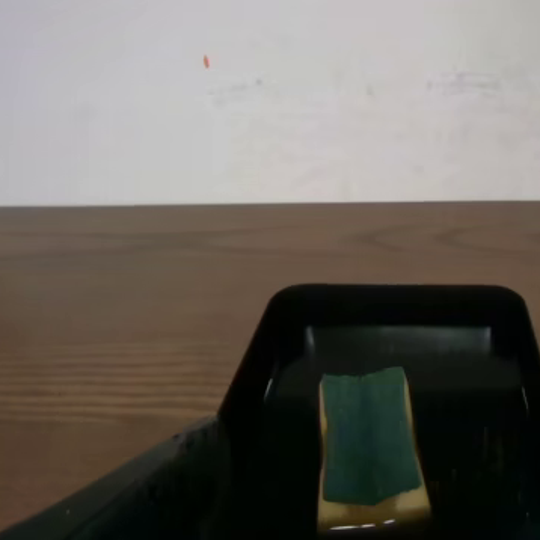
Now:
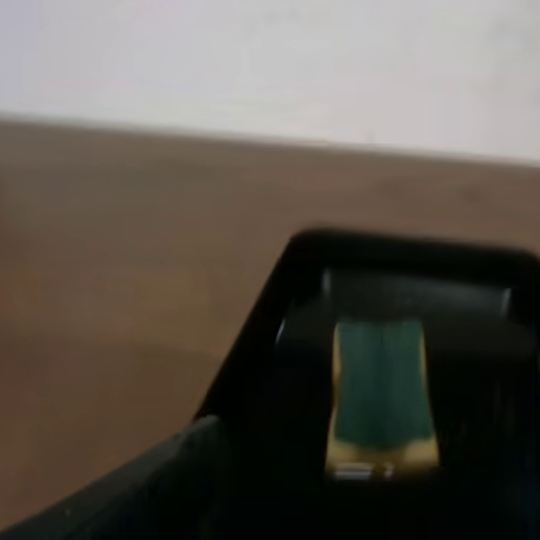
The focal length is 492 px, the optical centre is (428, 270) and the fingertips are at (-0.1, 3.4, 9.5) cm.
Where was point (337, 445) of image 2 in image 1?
[327, 504]
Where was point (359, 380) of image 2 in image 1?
[346, 433]
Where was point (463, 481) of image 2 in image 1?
[457, 528]
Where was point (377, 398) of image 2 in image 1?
[364, 449]
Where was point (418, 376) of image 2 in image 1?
[404, 422]
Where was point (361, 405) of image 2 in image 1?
[348, 458]
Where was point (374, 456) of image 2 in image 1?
[365, 512]
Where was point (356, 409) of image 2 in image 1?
[344, 463]
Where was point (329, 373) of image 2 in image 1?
[317, 428]
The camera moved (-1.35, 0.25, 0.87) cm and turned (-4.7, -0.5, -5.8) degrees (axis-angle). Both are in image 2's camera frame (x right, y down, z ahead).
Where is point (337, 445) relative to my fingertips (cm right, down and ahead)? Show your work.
In image 1: (327, 504)
Lens distortion: small
Without the rotation = (327, 504) rotated by (4.7, 0.5, 5.8) degrees = (314, 445)
Parallax in x = 314 - 337 = -23 px
Pixels from centre = 314 - 428 = -114 px
Depth = (focal length * move right - pixels from centre * move ahead) / parallax = (492 * (-1.35) - (-114) * 0.87) / (-23) = (-664.2 - (-99.18)) / (-23) = -565.02 / (-23) = 24.6 cm
Right of the camera = (x - centre x) * depth / focal length = (337 - 428) * 24.6 / 492 = -4.5 cm
Down from the camera = (y - centre y) * depth / focal length = (445 - 270) * 24.6 / 492 = 8.8 cm
From the fingertips = (right, down, depth) - fingertips = (-4.5, 8.8, 24.6) - (-0.1, 3.4, 9.5) = (-4.4, 5.4, 15.1) cm
If I closed now, would that point be between the fingertips? no
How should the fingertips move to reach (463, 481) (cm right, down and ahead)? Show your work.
In image 1: (457, 528)
Lens distortion: small
Without the rotation = (457, 528) rotated by (4.7, 0.5, 5.8) degrees = (437, 480)
Parallax in x = 437 - 463 = -26 px
Pixels from centre = 437 - 428 = 9 px
Depth = (focal length * move right - pixels from centre * move ahead) / parallax = (492 * (-1.35) - 9 * 0.87) / (-26) = (-664.2 - 7.83) / (-26) = -672.03 / (-26) = 25.8 cm
Right of the camera = (x - centre x) * depth / focal length = (463 - 428) * 25.8 / 492 = 1.8 cm
Down from the camera = (y - centre y) * depth / focal length = (481 - 270) * 25.8 / 492 = 11.1 cm
From the fingertips = (right, down, depth) - fingertips = (1.8, 11.1, 25.8) - (-0.1, 3.4, 9.5) = (1.9, 7.7, 16.3) cm
If I closed now, would that point be between the fingertips? no
